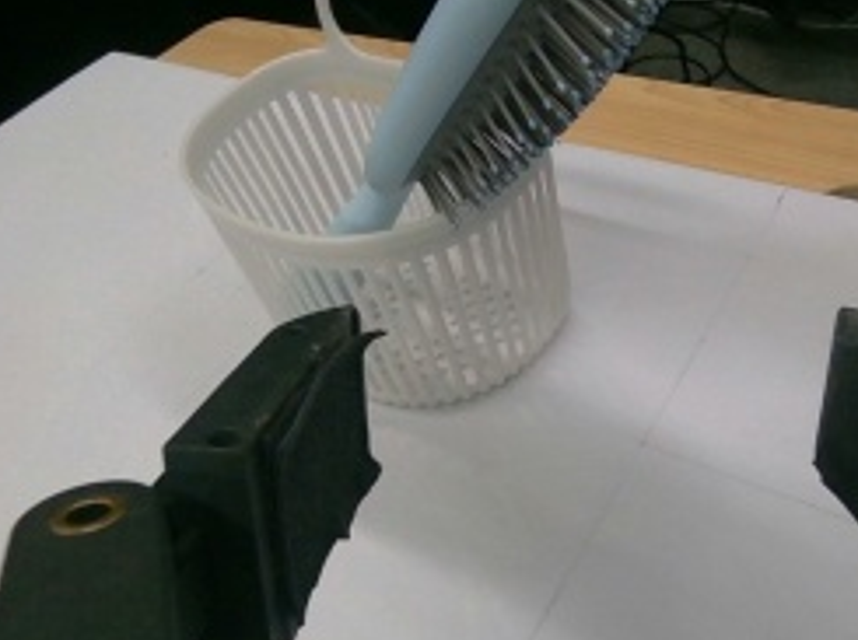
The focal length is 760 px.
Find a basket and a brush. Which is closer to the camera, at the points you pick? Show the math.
Basket: at (457, 285), depth ≈ 24.3 cm
Brush: at (548, 5), depth ≈ 16.7 cm
Depths: 16.7 < 24.3
Answer: brush
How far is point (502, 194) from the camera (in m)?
0.227
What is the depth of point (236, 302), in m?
0.354
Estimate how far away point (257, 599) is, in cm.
7.5
